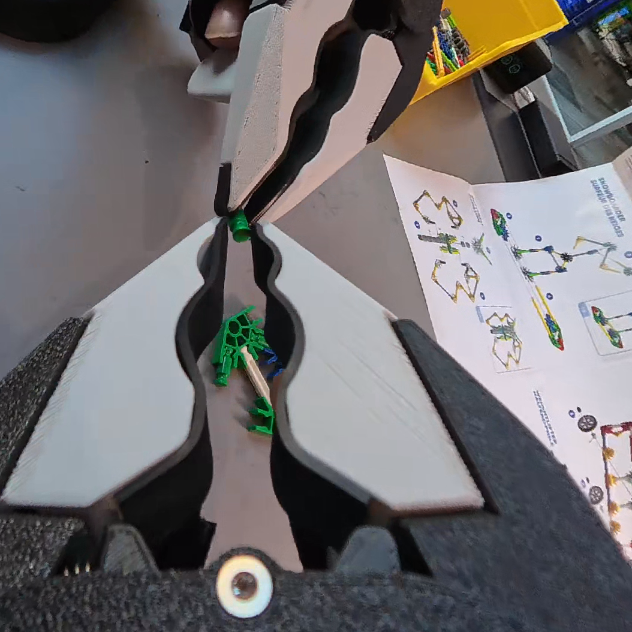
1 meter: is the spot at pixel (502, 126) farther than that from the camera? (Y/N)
N
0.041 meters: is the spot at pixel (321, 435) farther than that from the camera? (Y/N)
Y
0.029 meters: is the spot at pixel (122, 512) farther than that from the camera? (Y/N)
Y
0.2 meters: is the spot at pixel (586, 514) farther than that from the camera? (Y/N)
N
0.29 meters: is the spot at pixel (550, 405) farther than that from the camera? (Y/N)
Y
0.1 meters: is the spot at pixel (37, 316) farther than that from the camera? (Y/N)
Y
